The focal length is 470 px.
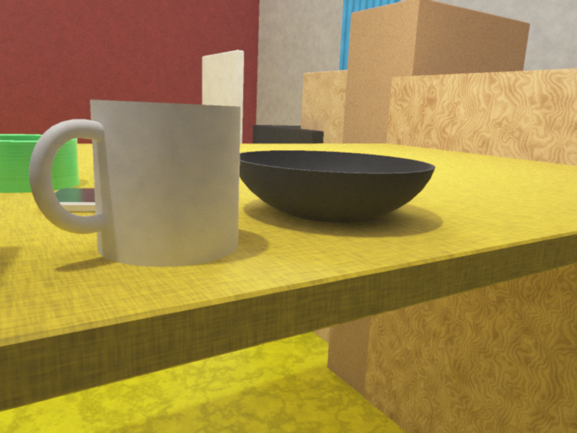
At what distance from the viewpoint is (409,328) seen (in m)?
1.41

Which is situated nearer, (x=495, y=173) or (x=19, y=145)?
(x=19, y=145)

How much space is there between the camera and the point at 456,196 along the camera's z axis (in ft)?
1.75

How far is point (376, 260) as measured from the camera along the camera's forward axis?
0.29 meters

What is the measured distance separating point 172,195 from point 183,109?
0.151 ft

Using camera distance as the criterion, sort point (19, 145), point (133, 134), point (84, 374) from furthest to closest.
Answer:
point (19, 145)
point (133, 134)
point (84, 374)

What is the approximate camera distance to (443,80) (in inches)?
48.57

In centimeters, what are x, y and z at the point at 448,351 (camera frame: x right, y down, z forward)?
(44.0, 37.0, 129.4)

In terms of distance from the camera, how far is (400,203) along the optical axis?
0.37 m

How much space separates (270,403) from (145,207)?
4.783 feet

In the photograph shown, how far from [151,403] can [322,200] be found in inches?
56.37

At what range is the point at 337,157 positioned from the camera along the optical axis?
49.1cm

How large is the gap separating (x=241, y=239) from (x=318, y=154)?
0.654 feet

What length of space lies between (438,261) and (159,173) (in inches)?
7.08

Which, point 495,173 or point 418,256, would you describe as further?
point 495,173

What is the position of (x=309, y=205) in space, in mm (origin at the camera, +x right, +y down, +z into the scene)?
(16, -8, 350)

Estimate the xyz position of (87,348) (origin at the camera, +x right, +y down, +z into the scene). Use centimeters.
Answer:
(-8.2, 5.4, 19.2)

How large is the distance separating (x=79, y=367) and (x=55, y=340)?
0.052 ft

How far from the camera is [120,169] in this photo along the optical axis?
9.89 inches

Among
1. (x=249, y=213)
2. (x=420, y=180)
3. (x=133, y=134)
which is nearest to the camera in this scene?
(x=133, y=134)

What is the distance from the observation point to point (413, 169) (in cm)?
43.4

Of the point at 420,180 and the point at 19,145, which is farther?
the point at 19,145

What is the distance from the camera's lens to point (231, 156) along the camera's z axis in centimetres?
27.5
